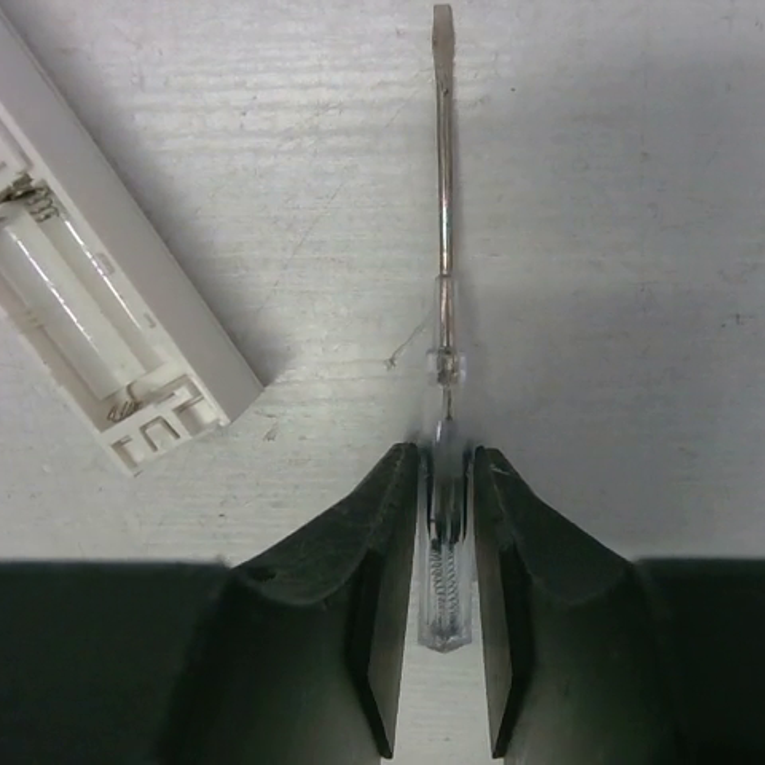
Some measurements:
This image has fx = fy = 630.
Still short of the small screwdriver at x=445, y=207 after the jaws advance 4.7cm straight ahead?
No
how far to the white remote at x=85, y=303 from the fingertips
~8.4cm
pointing line of jaws within 2cm of the small screwdriver at x=445, y=207
No
